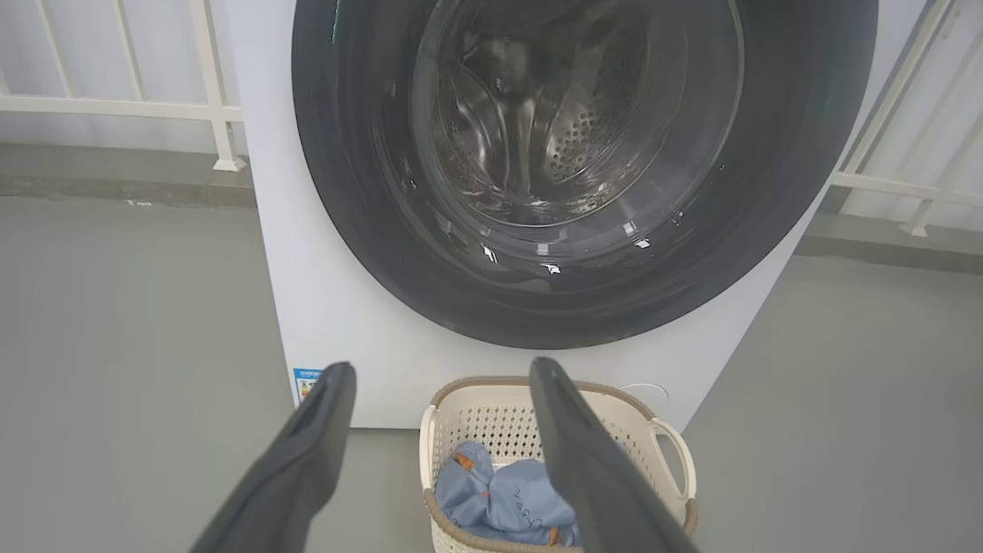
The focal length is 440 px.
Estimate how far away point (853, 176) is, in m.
1.267
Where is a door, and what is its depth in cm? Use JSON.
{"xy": [796, 162], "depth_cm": 38.3}
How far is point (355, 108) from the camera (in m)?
0.354
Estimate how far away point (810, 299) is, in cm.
107.2
